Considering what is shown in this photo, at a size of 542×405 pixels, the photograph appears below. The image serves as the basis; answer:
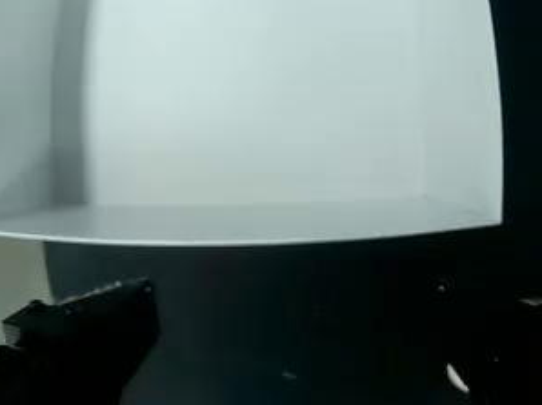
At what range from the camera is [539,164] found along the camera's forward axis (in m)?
0.33

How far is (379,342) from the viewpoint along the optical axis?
0.36 meters

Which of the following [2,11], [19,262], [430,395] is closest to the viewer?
[2,11]

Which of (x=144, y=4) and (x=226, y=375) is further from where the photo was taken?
(x=226, y=375)

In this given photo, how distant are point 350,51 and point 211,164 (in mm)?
162

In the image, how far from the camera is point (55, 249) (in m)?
0.37

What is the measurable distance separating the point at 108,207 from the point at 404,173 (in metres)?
0.28

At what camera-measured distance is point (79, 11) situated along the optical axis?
32.8cm

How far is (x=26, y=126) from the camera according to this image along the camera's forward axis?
12.04 inches

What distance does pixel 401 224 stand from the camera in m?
0.23

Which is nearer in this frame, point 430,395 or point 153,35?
point 153,35

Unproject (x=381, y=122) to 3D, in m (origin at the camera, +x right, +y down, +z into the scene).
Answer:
(0.099, -0.071, 0.332)

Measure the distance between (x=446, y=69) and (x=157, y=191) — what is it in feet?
0.90

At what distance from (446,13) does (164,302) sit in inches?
14.24

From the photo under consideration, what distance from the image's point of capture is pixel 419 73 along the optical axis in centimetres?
32.3

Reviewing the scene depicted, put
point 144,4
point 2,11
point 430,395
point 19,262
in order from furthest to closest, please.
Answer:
point 19,262, point 430,395, point 144,4, point 2,11

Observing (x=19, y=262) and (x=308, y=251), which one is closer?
(x=308, y=251)

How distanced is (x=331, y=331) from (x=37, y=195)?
318mm

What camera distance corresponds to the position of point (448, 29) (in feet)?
0.80

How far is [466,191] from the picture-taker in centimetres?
24.7

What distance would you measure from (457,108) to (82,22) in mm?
360

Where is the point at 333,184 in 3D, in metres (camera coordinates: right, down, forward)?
(0.056, -0.016, 0.342)

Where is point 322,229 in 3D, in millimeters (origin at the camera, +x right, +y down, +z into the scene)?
(31, 17, 232)
